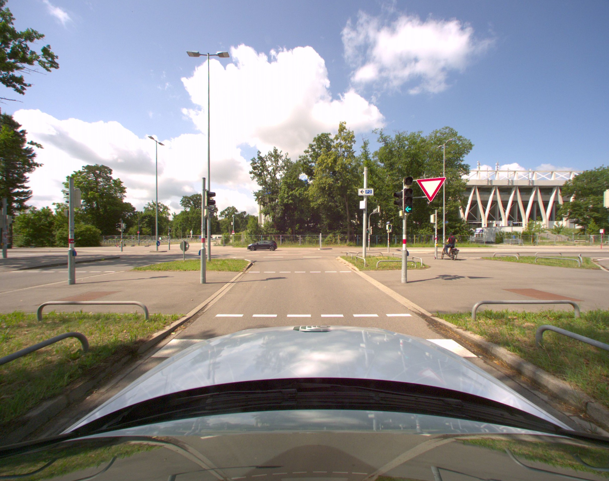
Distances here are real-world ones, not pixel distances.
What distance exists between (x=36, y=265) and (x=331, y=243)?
36.2 metres

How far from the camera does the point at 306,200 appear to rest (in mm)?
44186

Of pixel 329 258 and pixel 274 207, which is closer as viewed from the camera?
pixel 329 258

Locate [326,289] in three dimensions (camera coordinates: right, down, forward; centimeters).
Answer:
(53, 149, 683)

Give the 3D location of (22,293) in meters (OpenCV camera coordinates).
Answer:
(-7.93, 1.49, 6.31)

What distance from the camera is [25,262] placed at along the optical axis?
1307 cm

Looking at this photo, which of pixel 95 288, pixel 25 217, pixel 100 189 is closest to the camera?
pixel 95 288

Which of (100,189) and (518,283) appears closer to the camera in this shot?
(518,283)

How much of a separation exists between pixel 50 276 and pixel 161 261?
5729 mm

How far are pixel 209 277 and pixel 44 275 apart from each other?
23.6 ft

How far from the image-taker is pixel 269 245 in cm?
3062

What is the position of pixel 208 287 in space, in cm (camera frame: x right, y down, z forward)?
(-308, 146, 700)

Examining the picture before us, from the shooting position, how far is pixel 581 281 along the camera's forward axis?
7476 mm

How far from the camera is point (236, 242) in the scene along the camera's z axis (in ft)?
142

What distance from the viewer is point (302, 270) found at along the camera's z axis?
419 inches

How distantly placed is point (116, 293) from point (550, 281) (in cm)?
1328

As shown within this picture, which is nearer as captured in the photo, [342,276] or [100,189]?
[342,276]

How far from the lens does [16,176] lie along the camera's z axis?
4272cm

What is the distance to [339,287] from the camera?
7102 millimetres

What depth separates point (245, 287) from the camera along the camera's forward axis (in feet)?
23.3

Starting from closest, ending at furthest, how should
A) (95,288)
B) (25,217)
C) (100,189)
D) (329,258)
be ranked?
(95,288), (329,258), (25,217), (100,189)

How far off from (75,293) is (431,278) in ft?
36.0

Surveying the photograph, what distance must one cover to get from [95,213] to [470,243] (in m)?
88.1
